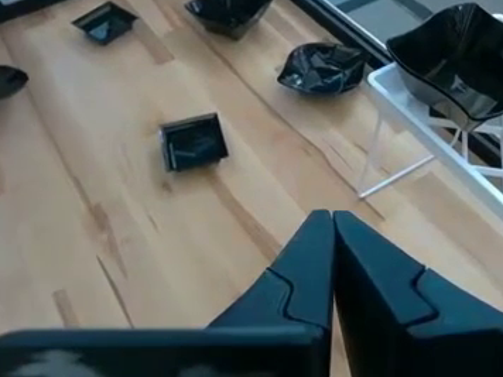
(1) From where this photo was taken, how far away is the square mini plate at (106,23)?
a) 362 millimeters b) 590 millimeters
Solution: b) 590 millimeters
(2) is the square mini plate at (106,23) thinner than 100 millimeters across
a) No b) Yes
Solution: b) Yes
(3) For my lab report, what is the width of the glossy black mini plate at (194,147)?
a) 62 millimeters b) 133 millimeters
Solution: a) 62 millimeters
(4) The glossy black mini plate at (194,147) — depth?
a) 468 millimeters b) 989 millimeters c) 2091 millimeters
Solution: a) 468 millimeters
